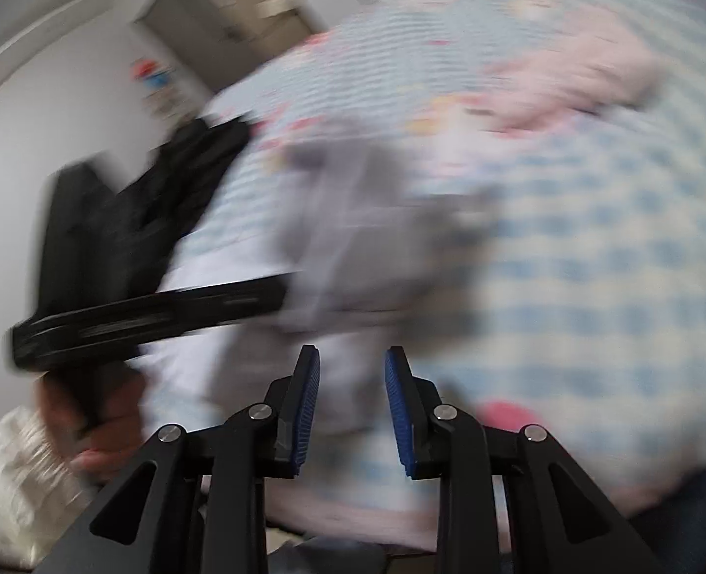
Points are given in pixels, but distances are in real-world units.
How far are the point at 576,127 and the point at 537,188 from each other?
7.9 centimetres

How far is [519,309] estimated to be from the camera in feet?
0.409

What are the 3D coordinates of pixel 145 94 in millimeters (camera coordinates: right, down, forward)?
(-1897, -1746, 1858)

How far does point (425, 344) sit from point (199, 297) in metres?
0.108

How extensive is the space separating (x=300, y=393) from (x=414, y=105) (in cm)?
33.9

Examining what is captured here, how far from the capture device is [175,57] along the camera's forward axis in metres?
2.015

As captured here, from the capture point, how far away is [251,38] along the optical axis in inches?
62.63

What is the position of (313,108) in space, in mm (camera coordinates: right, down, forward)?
(-64, -292, 434)

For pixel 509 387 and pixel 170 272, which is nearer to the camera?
pixel 509 387

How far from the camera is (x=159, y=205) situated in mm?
470

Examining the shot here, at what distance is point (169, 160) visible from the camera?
0.549 metres

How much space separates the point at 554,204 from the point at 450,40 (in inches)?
17.26

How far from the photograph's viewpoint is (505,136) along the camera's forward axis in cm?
20.0

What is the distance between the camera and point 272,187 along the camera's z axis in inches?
14.70

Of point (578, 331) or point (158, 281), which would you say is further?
point (158, 281)

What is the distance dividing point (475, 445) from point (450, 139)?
250 millimetres

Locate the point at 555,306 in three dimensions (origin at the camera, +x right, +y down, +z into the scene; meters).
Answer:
(0.092, 0.009, 0.115)

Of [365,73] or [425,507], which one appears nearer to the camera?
[425,507]

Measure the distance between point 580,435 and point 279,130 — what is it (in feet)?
1.756

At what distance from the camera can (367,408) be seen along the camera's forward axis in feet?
0.504

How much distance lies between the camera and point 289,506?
15.7 cm

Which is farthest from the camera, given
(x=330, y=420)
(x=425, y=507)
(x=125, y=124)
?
(x=125, y=124)

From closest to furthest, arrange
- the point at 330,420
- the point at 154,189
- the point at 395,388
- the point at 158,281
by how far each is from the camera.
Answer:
1. the point at 395,388
2. the point at 330,420
3. the point at 158,281
4. the point at 154,189
